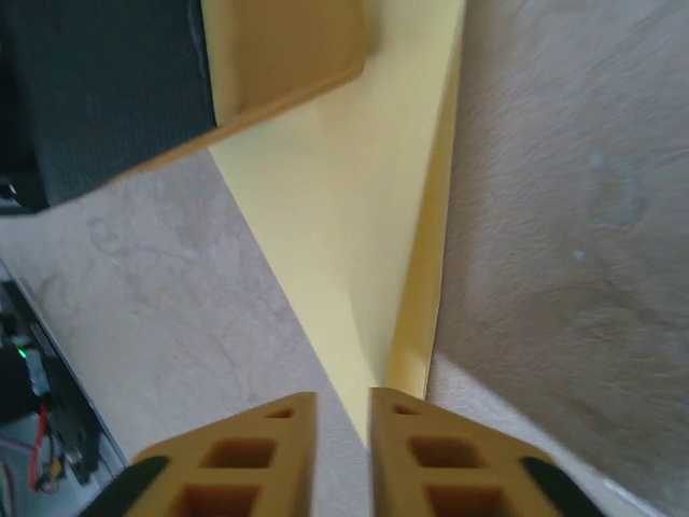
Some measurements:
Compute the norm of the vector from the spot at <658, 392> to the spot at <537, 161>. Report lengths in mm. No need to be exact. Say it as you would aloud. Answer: forty-nine millimetres
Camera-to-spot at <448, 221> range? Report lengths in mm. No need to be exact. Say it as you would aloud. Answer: one hundred millimetres
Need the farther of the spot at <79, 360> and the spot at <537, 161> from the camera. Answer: the spot at <79, 360>
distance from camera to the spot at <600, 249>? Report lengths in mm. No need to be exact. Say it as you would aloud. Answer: eighty millimetres
